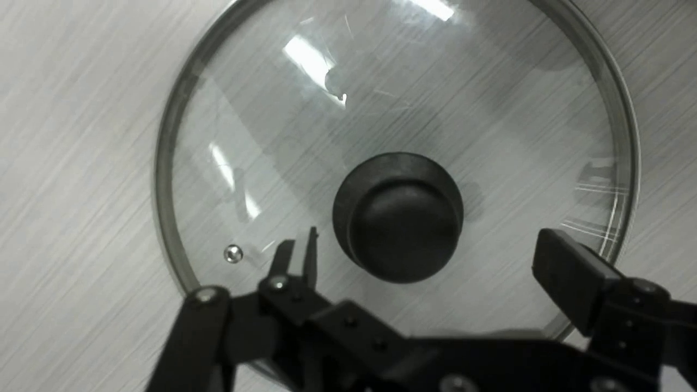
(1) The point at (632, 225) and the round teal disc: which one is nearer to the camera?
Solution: not in this picture
(2) Need depth of the knob from the camera.
Solution: roughly 156 mm
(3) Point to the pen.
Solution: not in the image
(4) The point at (203, 295) is how far from the camera?
Solution: roughly 105 mm
